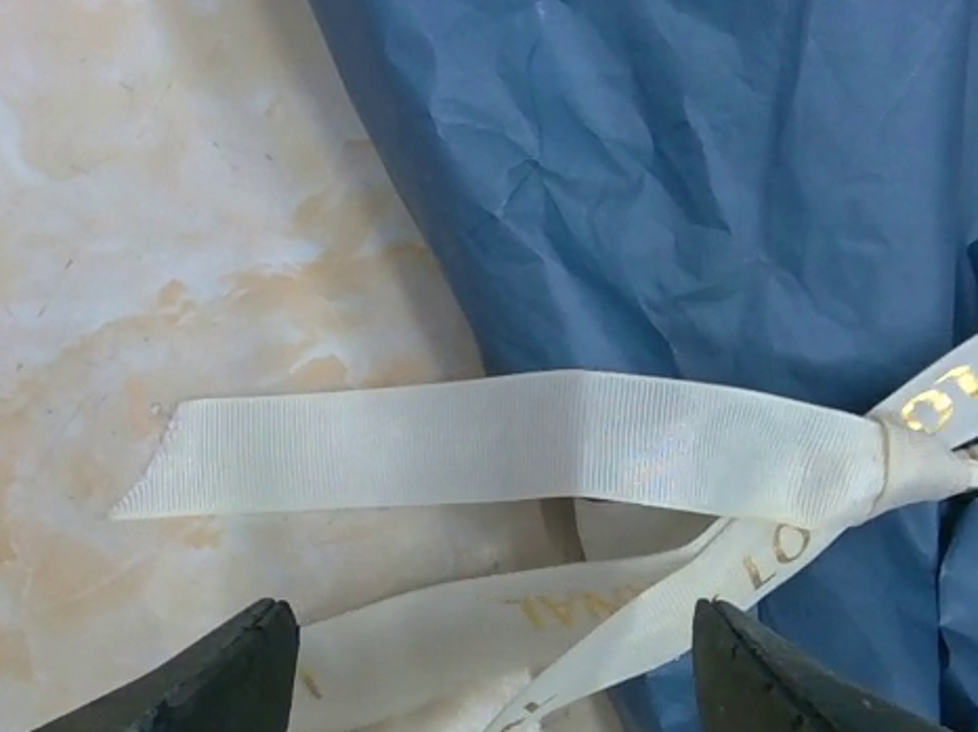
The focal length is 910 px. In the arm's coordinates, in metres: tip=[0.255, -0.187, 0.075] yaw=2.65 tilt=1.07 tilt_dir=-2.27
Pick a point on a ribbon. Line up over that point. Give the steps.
Ribbon: at (529, 441)
Going straight down, the gripper lands at: (405, 626)
Error right in the image ≈ 0.017 m
Error up in the image ≈ 0.035 m
Image right, in the arm's axes = (cos(yaw), sin(yaw)) = (cos(2.65), sin(2.65)) = (-0.882, 0.472)
Image up, in the arm's axes = (-sin(yaw), cos(yaw)) = (-0.472, -0.882)
Move = error right * image right + error up * image up = 0.017 * (-0.882, 0.472) + 0.035 * (-0.472, -0.882) = (-0.032, -0.023) m
Target = tip + move = (0.255, -0.187) + (-0.032, -0.023) = (0.223, -0.210) m
Length of the move = sqrt((-0.032)^2 + (-0.023)^2) = 0.039 m
Lined up to begin with (within 0.02 m)? 0.039 >= 0.02, so no
